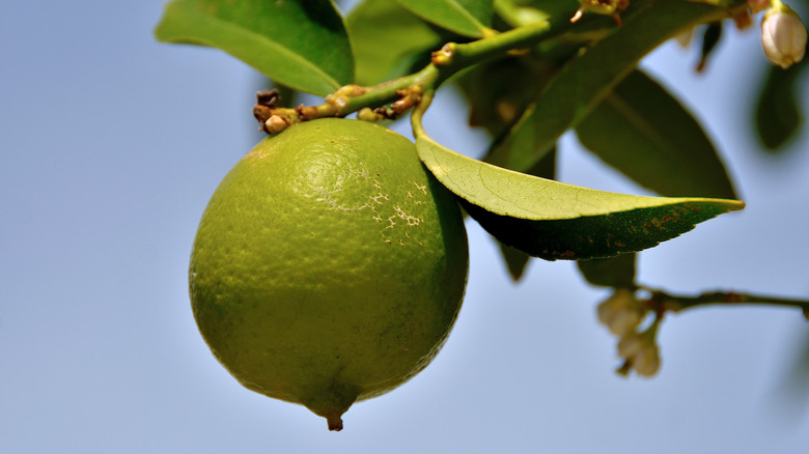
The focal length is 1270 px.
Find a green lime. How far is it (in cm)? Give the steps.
Pixel: (329, 264)
Edges: (282, 398), (379, 128)
Size in pixels = sqrt((379 - 282)^2 + (398 - 128)^2) = 287 px
Physical size: about 5.1 cm
Distance from the camera = focal length * physical size / size in pixels = 1270 * 5.1 / 287 = 22.6 cm
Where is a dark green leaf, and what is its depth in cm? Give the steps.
Pixel: (559, 209)
Edges: (419, 157), (743, 206)
Size in pixels = sqrt((743 - 419)^2 + (206 - 157)^2) = 328 px
Physical size: about 5.6 cm
Distance from the camera = focal length * physical size / size in pixels = 1270 * 5.6 / 328 = 21.7 cm
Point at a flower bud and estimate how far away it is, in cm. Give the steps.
Pixel: (783, 36)
Edges: (778, 5), (788, 66)
Size in pixels = sqrt((788 - 778)^2 + (66 - 5)^2) = 62 px
Physical size: about 1.3 cm
Distance from the camera = focal length * physical size / size in pixels = 1270 * 1.3 / 62 = 26.6 cm
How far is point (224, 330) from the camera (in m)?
0.228
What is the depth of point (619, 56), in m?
0.274
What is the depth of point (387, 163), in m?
0.231
